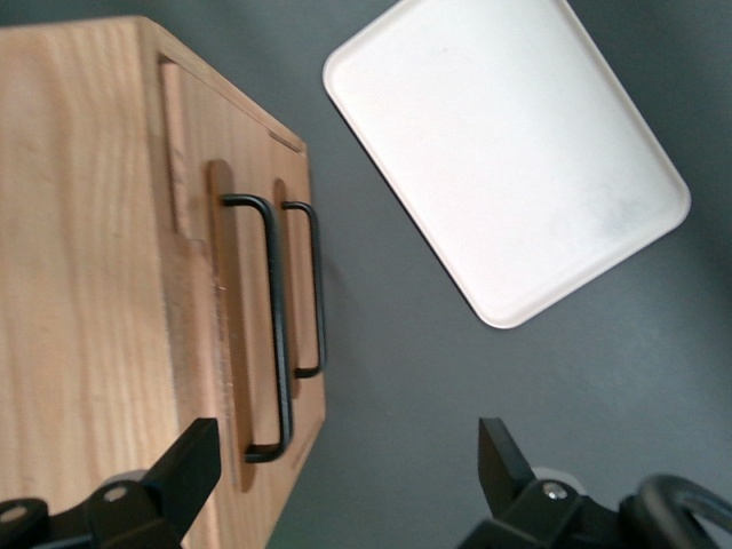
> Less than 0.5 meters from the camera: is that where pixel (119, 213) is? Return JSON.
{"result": true}
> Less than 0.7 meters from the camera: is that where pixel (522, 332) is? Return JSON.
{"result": true}
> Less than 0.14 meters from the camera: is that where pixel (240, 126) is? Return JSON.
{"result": false}
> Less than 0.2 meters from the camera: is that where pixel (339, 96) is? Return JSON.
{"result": false}
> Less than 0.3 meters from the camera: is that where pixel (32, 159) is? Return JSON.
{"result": true}
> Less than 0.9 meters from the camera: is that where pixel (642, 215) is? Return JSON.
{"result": true}
